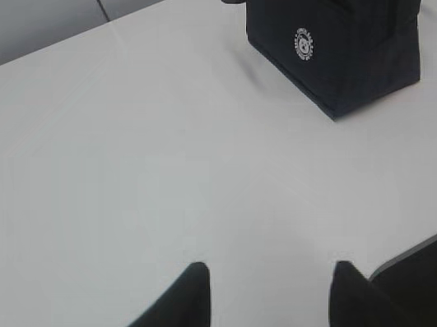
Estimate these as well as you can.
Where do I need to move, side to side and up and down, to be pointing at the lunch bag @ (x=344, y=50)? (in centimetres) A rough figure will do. right: 8 and up: 5
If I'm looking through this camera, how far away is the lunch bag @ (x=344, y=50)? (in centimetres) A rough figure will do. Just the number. 40
